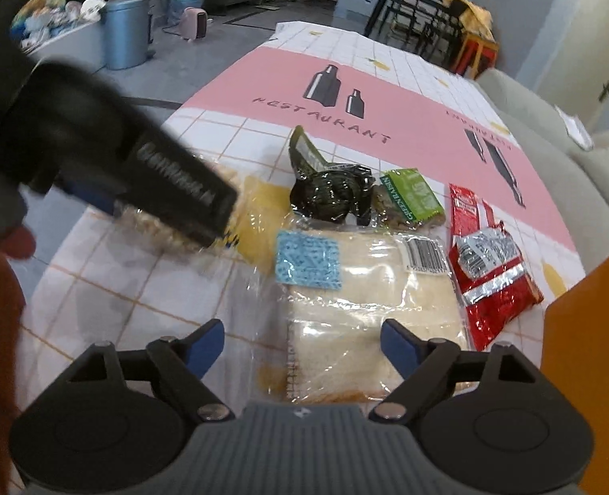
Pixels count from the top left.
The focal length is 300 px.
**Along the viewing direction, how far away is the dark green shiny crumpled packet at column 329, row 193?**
20.7 cm

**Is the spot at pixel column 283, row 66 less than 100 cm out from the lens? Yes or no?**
yes

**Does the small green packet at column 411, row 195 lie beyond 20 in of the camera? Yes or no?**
no

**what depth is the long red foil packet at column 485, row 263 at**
19.8 cm

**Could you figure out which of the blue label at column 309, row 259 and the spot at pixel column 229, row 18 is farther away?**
the spot at pixel column 229, row 18

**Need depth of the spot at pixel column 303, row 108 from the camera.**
32.2 cm

